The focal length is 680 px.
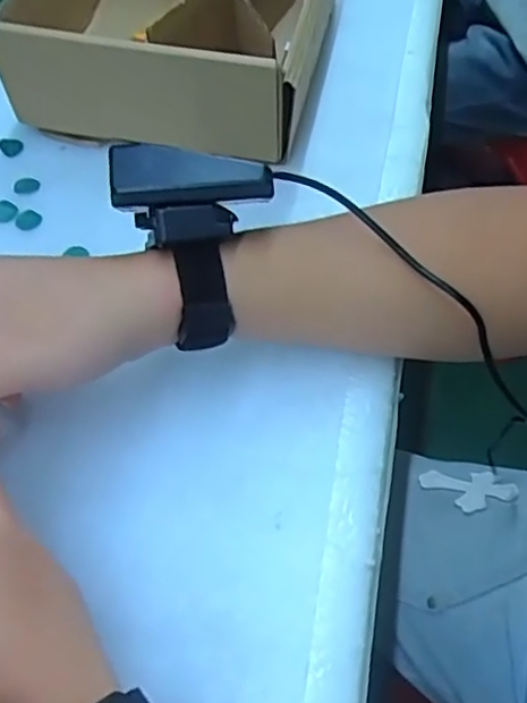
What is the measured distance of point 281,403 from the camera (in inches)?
13.60

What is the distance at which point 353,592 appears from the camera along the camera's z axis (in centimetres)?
30.0

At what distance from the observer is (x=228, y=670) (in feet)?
0.940

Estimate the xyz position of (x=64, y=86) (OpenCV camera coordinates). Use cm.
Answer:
(-12.4, -16.5, 42.2)

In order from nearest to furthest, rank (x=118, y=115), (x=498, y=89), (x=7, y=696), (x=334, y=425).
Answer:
1. (x=7, y=696)
2. (x=334, y=425)
3. (x=118, y=115)
4. (x=498, y=89)

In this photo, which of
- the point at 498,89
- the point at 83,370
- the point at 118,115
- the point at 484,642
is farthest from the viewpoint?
the point at 498,89

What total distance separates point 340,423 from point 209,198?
12.9cm

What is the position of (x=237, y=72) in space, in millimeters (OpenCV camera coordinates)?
(-15, -159, 383)

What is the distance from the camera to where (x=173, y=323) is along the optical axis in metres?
0.304

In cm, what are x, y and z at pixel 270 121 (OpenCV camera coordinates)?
(0.4, -14.1, 41.2)

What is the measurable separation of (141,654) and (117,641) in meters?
0.012

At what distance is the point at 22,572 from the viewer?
0.810 ft

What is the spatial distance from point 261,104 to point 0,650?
1.025ft

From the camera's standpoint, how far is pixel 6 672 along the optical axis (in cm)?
22.7

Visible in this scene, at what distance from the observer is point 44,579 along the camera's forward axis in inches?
9.85

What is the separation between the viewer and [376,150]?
440 millimetres

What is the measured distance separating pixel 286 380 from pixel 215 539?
8.7 cm

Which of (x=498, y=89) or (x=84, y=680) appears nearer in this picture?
(x=84, y=680)

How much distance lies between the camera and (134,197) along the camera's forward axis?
28.9cm

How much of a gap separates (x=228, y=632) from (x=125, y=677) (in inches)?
1.83

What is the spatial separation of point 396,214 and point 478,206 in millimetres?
43

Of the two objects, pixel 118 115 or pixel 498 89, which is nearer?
pixel 118 115

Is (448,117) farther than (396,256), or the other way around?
(448,117)
